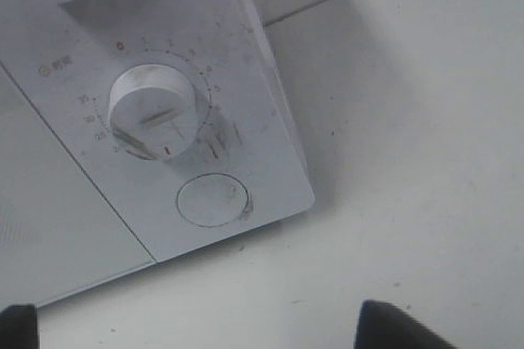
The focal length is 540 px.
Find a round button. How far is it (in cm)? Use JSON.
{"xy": [213, 200], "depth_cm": 26.6}
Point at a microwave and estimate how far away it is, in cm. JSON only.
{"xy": [67, 125], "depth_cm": 23.4}
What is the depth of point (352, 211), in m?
0.29
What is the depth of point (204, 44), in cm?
21.2
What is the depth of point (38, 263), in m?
0.29
